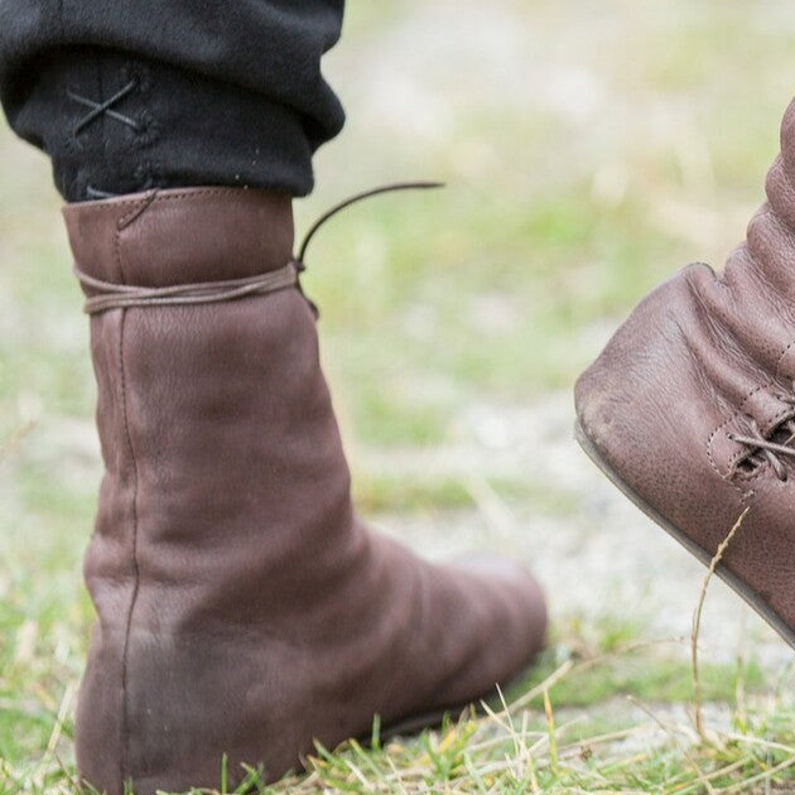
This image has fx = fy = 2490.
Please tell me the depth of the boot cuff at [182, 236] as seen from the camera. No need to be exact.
94 centimeters
